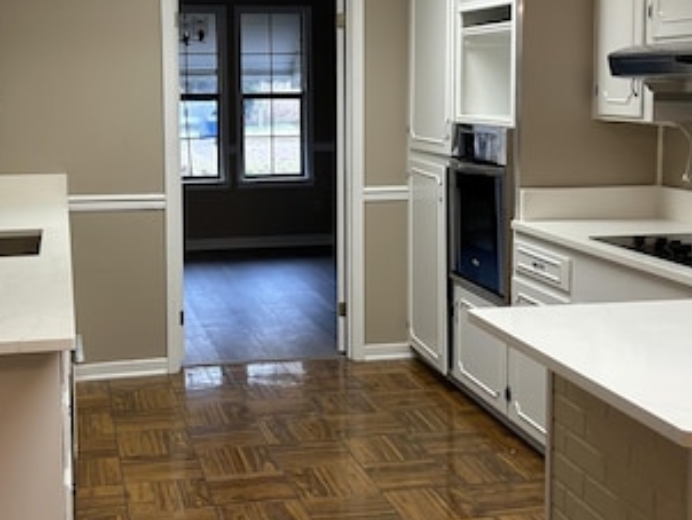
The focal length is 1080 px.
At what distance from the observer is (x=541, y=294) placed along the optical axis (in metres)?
4.15

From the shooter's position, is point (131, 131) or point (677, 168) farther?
point (131, 131)

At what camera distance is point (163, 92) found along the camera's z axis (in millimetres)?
5268

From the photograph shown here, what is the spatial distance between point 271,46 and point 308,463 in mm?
5608

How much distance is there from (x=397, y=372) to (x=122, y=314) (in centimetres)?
141

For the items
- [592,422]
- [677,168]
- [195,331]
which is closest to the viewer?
[592,422]

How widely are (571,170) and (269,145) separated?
5204 mm

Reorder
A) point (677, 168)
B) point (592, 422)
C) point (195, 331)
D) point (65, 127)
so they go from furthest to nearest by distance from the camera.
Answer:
point (195, 331), point (65, 127), point (677, 168), point (592, 422)

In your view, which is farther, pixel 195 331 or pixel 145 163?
pixel 195 331

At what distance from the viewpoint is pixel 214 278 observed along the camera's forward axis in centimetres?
819

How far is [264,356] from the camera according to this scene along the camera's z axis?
581 centimetres

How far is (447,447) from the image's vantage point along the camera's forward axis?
436 centimetres

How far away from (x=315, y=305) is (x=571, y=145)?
3081 mm

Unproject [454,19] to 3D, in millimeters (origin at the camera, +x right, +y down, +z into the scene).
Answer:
(490, -1087, 4855)

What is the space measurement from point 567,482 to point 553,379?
0.25 m

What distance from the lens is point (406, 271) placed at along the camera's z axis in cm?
569

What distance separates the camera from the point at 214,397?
506 cm

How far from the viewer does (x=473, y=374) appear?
4840 millimetres

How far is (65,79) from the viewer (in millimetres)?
5131

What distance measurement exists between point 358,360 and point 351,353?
6 cm

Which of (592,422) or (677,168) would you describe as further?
(677,168)

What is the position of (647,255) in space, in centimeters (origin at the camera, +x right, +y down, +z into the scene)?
(96, -2, 351)

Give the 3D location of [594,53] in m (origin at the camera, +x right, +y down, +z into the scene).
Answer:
(1.00, -0.83, 4.37)
